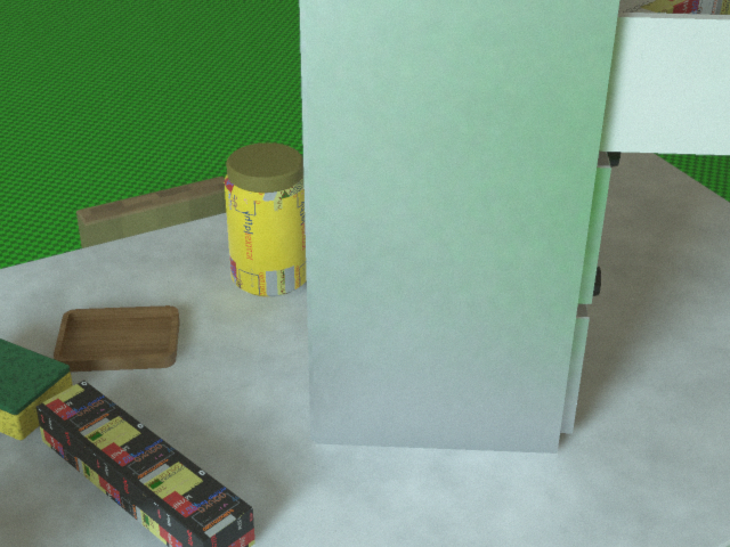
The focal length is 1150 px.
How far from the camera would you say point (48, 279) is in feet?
3.42

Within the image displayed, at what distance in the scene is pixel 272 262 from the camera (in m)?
1.00

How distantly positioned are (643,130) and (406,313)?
0.20 metres

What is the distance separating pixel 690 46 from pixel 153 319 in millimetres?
515

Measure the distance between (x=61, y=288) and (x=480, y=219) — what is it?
453 mm

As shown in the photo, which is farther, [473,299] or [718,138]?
[473,299]

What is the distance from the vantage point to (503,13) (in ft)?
2.19

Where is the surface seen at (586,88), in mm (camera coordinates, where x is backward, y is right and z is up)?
(-692, 134, 112)

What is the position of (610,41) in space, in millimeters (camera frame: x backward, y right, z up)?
(-675, 145, 137)

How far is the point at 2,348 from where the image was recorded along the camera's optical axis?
35.73 inches

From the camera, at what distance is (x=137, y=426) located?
0.83 m

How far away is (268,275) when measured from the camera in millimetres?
1003

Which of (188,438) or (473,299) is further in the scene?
(188,438)

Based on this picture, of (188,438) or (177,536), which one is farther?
(188,438)

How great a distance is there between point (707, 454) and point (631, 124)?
283 millimetres

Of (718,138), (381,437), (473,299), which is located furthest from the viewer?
(381,437)

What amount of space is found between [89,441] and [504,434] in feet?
0.99

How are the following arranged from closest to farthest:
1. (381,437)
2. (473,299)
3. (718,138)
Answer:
(718,138)
(473,299)
(381,437)

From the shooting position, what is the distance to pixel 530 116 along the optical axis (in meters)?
0.70

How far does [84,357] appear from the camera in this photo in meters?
0.93

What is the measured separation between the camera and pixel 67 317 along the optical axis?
3.204 ft

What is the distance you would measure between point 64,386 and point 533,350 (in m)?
0.36

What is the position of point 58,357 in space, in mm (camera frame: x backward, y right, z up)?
(-931, -249, -68)
